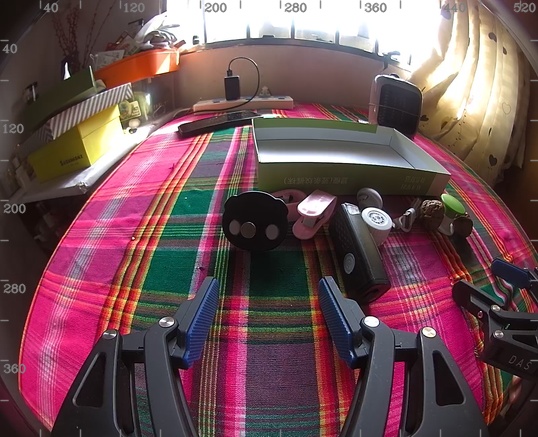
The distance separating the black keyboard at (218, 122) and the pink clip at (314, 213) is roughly 29.6 cm.
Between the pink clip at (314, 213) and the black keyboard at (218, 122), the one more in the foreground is the pink clip.
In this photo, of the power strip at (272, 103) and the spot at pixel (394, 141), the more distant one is the power strip at (272, 103).
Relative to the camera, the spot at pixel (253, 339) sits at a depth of 10.2 cm.
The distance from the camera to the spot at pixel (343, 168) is 16.8 cm.
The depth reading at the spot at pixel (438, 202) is 14.8 cm.
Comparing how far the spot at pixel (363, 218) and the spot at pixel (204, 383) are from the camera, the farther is the spot at pixel (363, 218).
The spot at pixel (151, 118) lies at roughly 46.0 cm from the camera.
